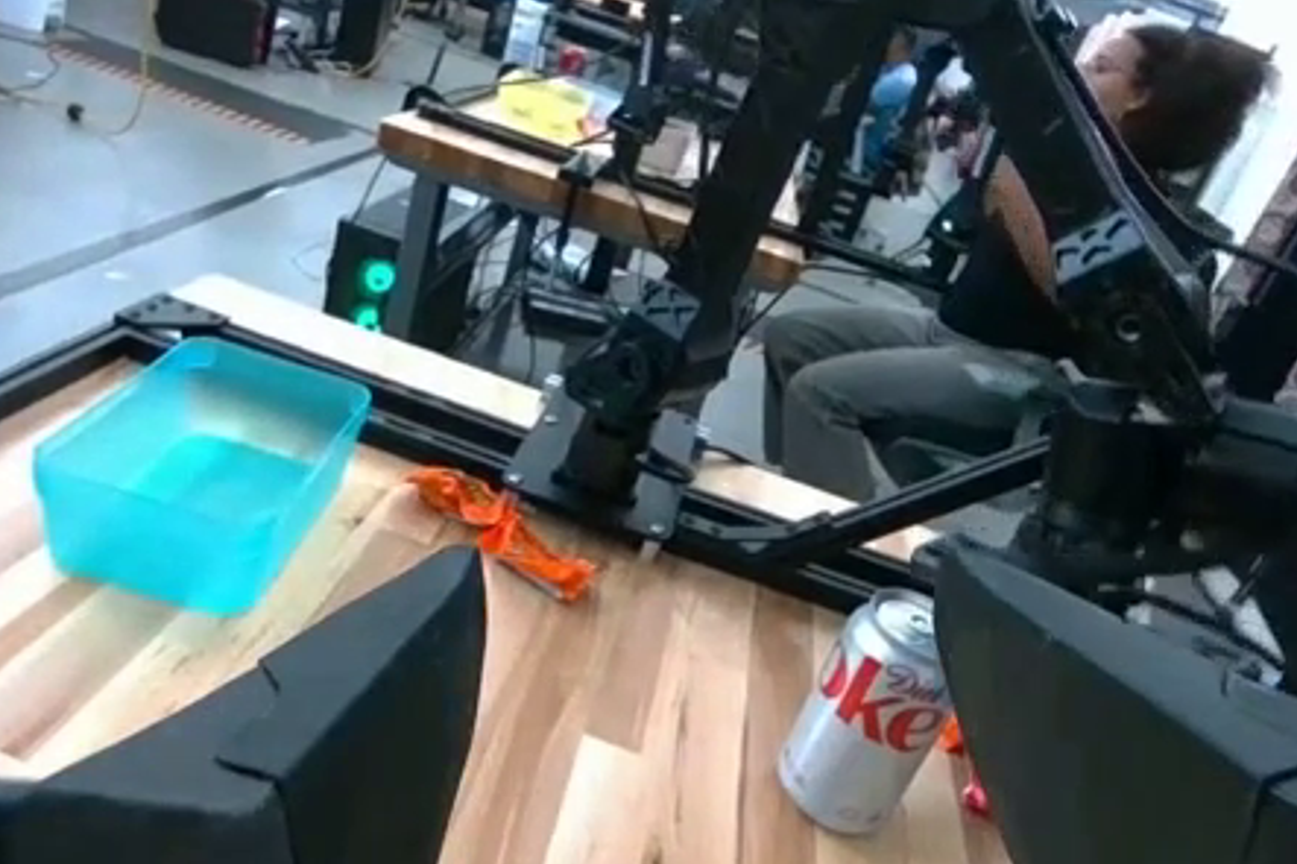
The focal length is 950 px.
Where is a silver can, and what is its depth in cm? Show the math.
Position in the image: (873, 716)
Opposite edges: (818, 683), (936, 742)
Span in pixels = √((936 - 818)² + (742 - 683)²) = 132 px
Physical span ≈ 6.3 cm
Depth = focal length × physical span / span in pixels = 950 × 6.3 / 132 = 45.3 cm
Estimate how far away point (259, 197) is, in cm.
377.3
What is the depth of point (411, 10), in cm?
573.5
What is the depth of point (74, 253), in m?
2.854
